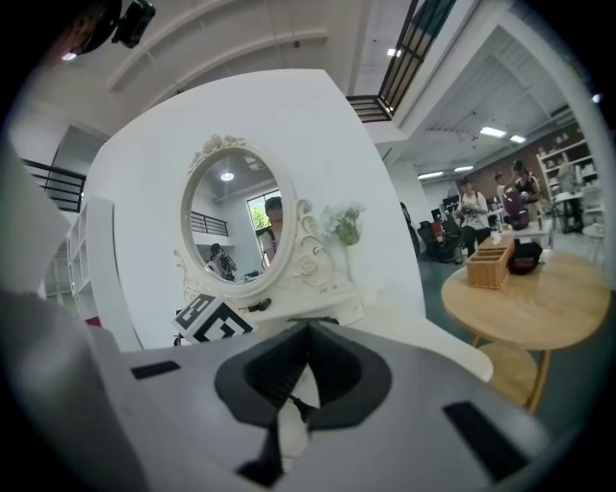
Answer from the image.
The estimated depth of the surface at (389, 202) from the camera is 0.520 m.
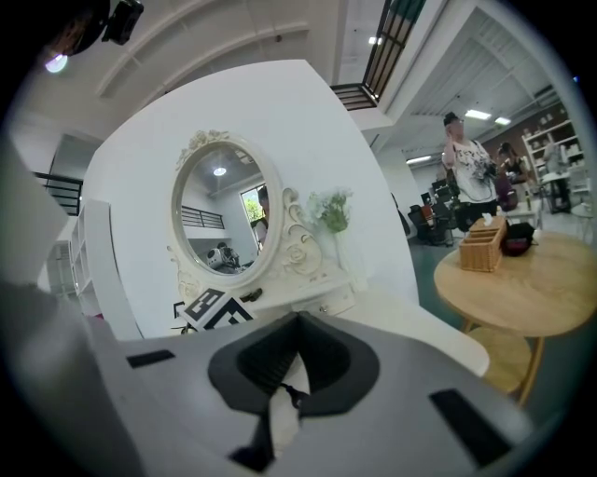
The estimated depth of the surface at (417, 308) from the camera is 0.241 m.
